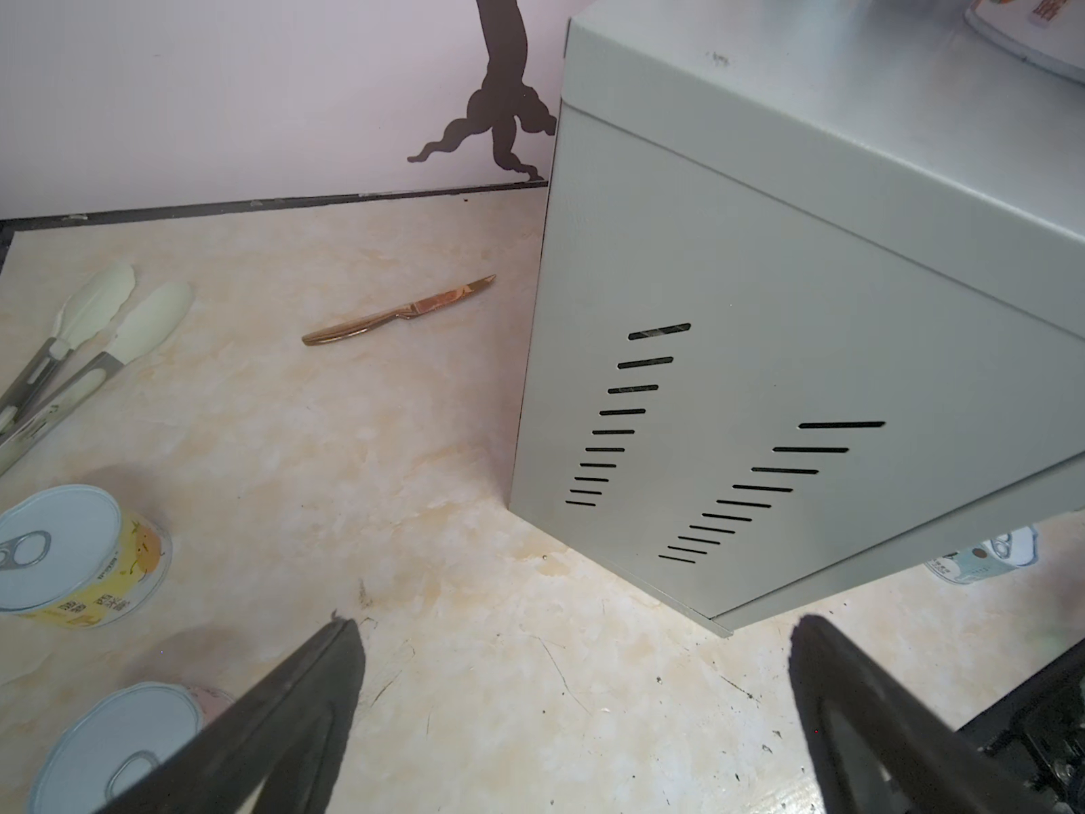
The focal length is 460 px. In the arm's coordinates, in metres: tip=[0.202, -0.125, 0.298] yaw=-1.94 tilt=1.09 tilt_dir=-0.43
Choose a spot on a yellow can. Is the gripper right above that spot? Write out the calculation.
Yellow can: at (67, 556)
Going straight down, the gripper lands at: (514, 714)
Gap right in the image ≈ -0.286 m
Gap up in the image ≈ 0.075 m
Image right, in the arm's axes = (cos(yaw), sin(yaw)) = (cos(-1.94), sin(-1.94)) = (-0.361, -0.933)
Image up, in the arm's axes = (-sin(yaw), cos(yaw)) = (0.933, -0.361)
Move = gap right * image right + gap up * image up = -0.286 * (-0.361, -0.933) + 0.075 * (0.933, -0.361) = (0.173, 0.240) m
Goal = tip + move = (0.202, -0.125) + (0.173, 0.240) = (0.375, 0.115) m
Length of the move = sqrt(0.173^2 + 0.240^2) = 0.296 m
Lined up (within 0.02 m)? 0.296 >= 0.02, so no
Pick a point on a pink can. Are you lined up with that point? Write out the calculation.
Pink can: at (118, 748)
Going straight down, the gripper lands at: (514, 714)
Gap right in the image ≈ -0.211 m
Gap up in the image ≈ -0.016 m
Image right, in the arm's axes = (cos(yaw), sin(yaw)) = (cos(-1.94), sin(-1.94)) = (-0.361, -0.933)
Image up, in the arm's axes = (-sin(yaw), cos(yaw)) = (0.933, -0.361)
Move = gap right * image right + gap up * image up = -0.211 * (-0.361, -0.933) + (-0.016) * (0.933, -0.361) = (0.061, 0.203) m
Goal = tip + move = (0.202, -0.125) + (0.061, 0.203) = (0.263, 0.078) m
Length of the move = sqrt(0.061^2 + 0.203^2) = 0.212 m
Lined up (within 0.02 m)? 0.212 >= 0.02, so no
